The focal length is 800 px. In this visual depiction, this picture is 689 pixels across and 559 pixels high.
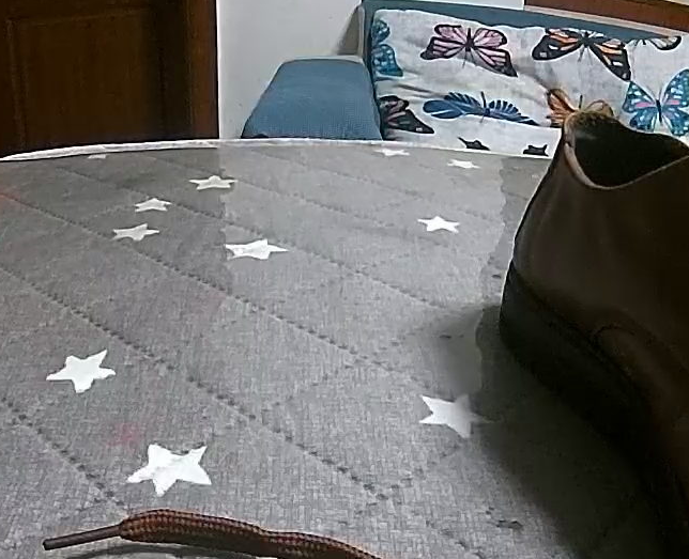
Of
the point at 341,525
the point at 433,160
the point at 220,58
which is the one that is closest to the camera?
the point at 341,525

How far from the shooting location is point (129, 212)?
432 mm

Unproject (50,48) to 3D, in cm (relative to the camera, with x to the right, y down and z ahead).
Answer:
(-88.2, -76.4, 230.4)

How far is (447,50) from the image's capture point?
1813 millimetres

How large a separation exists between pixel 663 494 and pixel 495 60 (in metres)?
1.737

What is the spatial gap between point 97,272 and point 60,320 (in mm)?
49

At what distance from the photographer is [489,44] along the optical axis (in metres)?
1.810

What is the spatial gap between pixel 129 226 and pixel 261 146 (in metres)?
0.181

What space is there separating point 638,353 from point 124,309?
20.2 centimetres

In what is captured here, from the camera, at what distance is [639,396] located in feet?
0.658

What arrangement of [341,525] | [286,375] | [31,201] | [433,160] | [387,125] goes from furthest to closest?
[387,125] → [433,160] → [31,201] → [286,375] → [341,525]

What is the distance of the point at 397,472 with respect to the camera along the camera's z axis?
216mm

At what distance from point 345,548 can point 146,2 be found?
2.333 metres

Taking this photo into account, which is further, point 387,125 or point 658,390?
point 387,125

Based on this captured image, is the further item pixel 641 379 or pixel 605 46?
pixel 605 46

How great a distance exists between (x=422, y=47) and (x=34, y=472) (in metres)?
1.740

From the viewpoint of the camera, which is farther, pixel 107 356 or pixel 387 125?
pixel 387 125

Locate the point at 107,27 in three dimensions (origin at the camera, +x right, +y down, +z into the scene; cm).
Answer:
(-69.3, -80.2, 228.0)

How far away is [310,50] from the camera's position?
208.1 cm

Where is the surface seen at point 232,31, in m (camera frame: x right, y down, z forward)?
(-0.286, -0.679, 2.059)

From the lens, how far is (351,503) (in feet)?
0.667

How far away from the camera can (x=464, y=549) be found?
0.615ft

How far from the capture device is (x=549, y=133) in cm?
175.2
